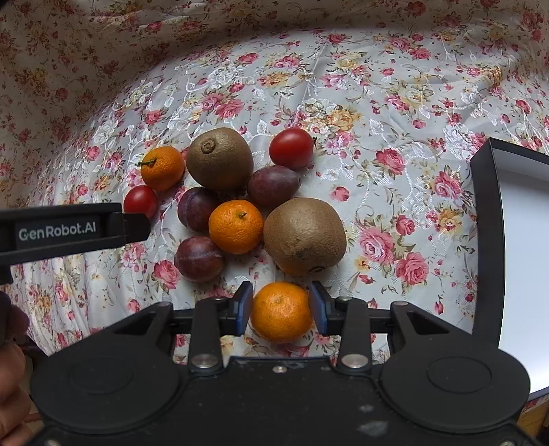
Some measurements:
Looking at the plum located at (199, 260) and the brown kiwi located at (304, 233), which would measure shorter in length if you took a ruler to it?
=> plum
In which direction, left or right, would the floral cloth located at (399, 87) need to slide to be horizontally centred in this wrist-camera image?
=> left
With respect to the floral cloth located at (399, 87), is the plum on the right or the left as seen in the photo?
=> left
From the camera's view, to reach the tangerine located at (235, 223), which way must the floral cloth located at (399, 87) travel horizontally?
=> left
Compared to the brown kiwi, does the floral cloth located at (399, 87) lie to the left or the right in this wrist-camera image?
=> right
